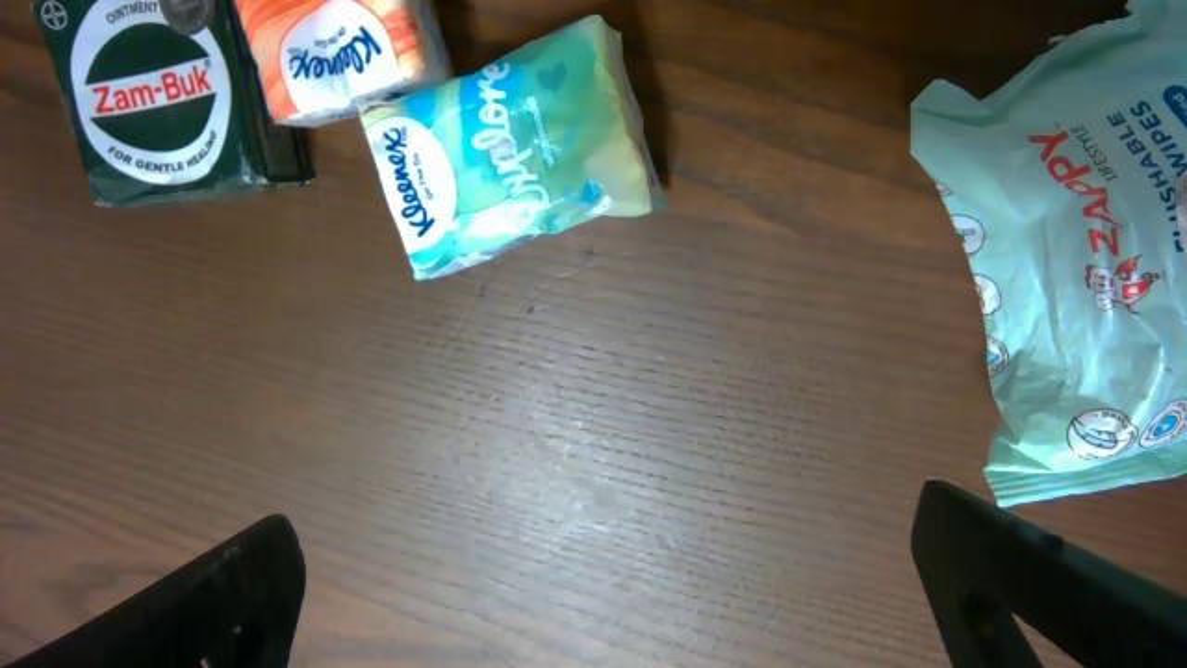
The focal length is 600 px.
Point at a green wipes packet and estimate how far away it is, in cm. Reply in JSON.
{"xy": [1095, 279], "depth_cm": 13.6}
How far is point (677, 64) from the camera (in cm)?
17.3
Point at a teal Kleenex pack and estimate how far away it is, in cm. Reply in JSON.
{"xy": [510, 149], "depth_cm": 15.4}
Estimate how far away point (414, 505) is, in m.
0.23
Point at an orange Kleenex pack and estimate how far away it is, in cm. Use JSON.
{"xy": [344, 54], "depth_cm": 16.1}
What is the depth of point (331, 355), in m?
0.22
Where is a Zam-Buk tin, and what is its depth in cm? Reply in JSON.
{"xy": [158, 101], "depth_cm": 17.8}
